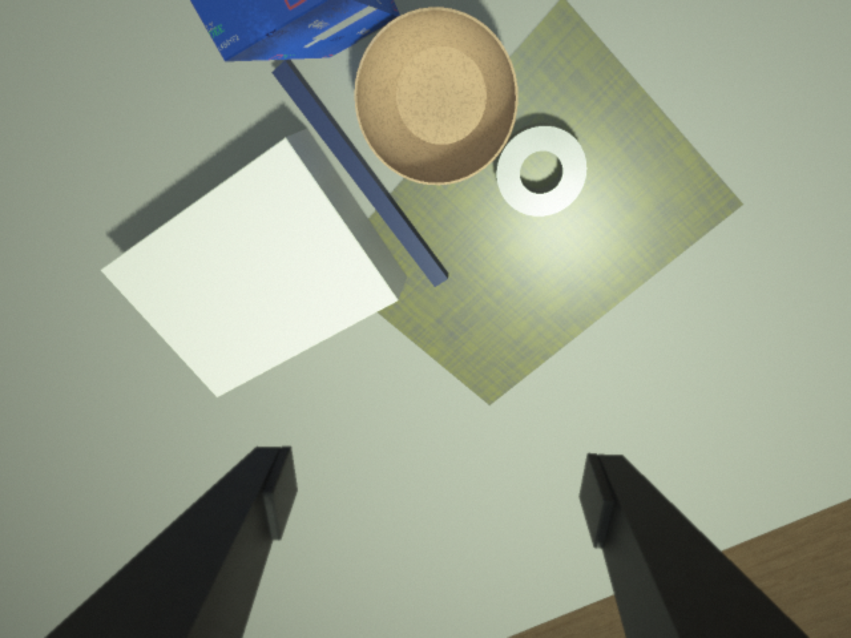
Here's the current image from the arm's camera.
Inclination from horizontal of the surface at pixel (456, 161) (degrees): 63°
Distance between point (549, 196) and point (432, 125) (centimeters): 10.4 centimetres
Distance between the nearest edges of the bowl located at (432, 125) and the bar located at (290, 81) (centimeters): 3.3 centimetres
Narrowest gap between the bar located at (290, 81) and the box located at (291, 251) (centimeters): 0.8 centimetres
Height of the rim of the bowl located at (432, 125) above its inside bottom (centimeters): 4.4 centimetres
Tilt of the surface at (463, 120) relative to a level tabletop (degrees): 0°
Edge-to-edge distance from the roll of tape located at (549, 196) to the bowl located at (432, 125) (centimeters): 1.3 centimetres
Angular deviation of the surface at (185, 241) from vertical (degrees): 90°
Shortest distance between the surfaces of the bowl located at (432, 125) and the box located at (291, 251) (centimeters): 4.8 centimetres
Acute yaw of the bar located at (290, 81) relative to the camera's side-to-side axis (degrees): 54°
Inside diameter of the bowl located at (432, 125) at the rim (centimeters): 10.6 centimetres
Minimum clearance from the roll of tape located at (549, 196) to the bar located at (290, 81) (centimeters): 7.7 centimetres
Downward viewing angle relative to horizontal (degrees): 62°
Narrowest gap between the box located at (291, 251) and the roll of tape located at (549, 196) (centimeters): 10.8 centimetres
